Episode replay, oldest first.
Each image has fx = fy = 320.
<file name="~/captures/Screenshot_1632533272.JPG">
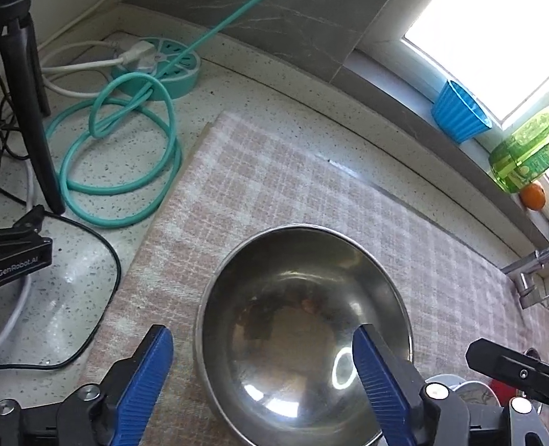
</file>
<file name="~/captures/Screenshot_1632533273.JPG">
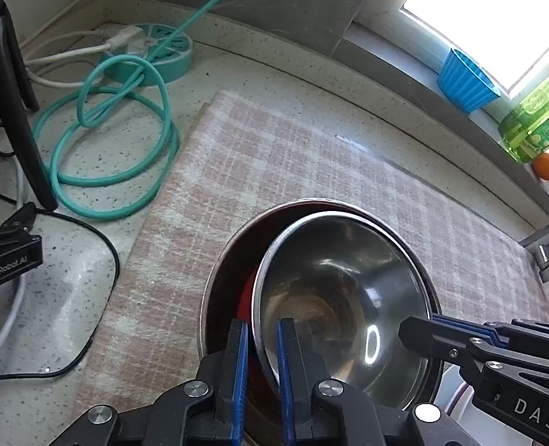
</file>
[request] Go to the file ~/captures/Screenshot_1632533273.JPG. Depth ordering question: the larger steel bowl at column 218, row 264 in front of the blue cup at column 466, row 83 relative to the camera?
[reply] yes
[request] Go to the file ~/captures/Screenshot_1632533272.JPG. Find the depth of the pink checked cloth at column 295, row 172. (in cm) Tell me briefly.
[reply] About 32.6 centimetres from the camera.
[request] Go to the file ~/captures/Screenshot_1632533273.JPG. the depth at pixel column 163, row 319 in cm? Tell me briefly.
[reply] About 18.2 centimetres from the camera.
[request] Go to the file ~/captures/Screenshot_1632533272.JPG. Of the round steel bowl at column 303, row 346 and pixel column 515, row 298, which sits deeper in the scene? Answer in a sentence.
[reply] I think pixel column 515, row 298.
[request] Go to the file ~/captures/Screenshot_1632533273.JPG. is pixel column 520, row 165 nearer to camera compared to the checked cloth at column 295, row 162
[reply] no
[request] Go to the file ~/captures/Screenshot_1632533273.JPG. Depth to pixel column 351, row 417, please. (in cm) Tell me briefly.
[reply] 6.4 centimetres or so.
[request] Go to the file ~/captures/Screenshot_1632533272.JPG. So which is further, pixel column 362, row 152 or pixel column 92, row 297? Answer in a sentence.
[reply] My answer is pixel column 362, row 152.
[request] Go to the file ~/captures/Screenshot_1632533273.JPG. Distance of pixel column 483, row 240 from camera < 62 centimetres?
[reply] yes
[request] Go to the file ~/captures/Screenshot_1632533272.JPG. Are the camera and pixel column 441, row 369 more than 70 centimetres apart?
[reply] no
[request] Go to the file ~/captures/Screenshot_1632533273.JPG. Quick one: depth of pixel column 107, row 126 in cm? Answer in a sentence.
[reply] It's roughly 27.1 centimetres from the lens.
